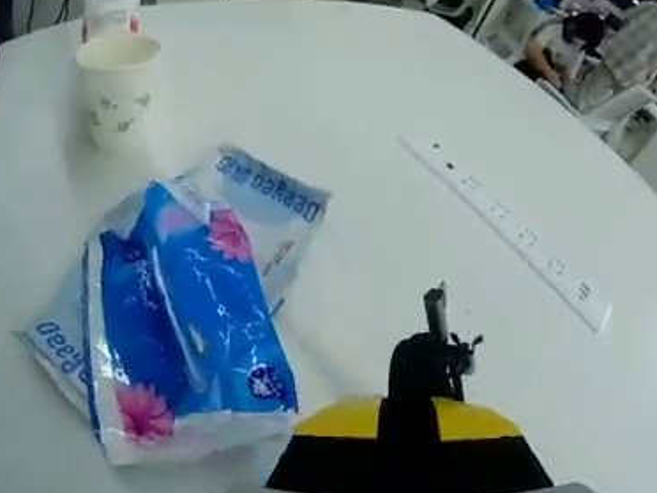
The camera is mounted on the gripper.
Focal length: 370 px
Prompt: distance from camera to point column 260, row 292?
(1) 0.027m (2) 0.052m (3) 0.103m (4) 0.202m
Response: (4)

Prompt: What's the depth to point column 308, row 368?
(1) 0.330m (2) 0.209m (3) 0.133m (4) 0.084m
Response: (2)

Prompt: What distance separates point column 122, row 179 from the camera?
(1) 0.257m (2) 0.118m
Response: (1)

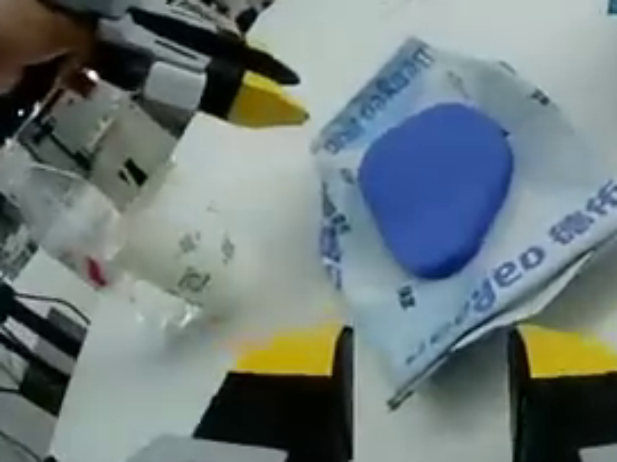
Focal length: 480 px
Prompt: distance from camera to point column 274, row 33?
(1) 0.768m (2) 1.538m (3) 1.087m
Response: (1)

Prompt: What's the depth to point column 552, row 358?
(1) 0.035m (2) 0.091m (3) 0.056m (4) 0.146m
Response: (2)

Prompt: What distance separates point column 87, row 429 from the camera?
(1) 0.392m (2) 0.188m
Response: (1)

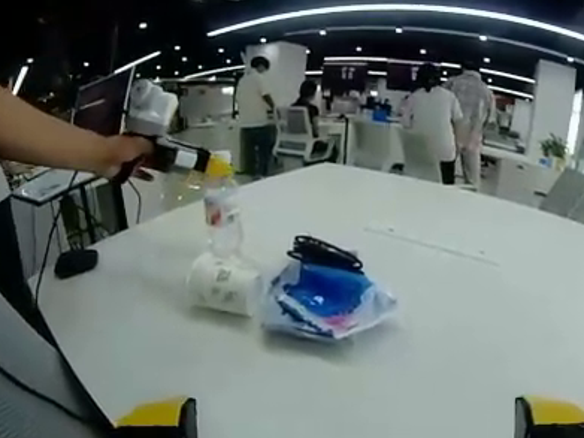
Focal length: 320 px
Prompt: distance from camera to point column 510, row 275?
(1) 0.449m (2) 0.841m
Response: (1)

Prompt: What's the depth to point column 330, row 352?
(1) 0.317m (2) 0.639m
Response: (1)

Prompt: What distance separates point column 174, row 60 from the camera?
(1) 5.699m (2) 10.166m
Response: (1)

